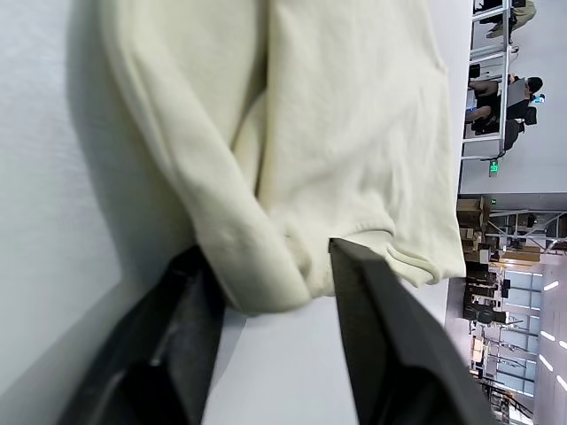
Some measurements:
### How far is the fabric at pixel (265, 132) from where the picture was taken? Reply in plain English.
8.0 cm from the camera.

### How far is point (64, 149) from where the picture was taken? Reply in plain English.
6.0 cm from the camera.

### How far is point (124, 233) from where the picture was taken? Reply in plain English.
6.8 cm from the camera.

### How far is point (220, 219) from where the picture was taken? Reply in plain English.
6.3 cm from the camera.

### How far is point (267, 185) from where the picture was taken? Reply in plain English.
8.0 cm from the camera.

### How far is point (88, 352) from where the picture was taken? Reply in plain English.
6.5 cm from the camera.

### Estimate the camera's range to point (73, 275). Reply in plain English.
Close to 6.4 cm.

### Give the depth of point (258, 254) relative to the camera. Reply in plain English.
Estimated at 6.6 cm.

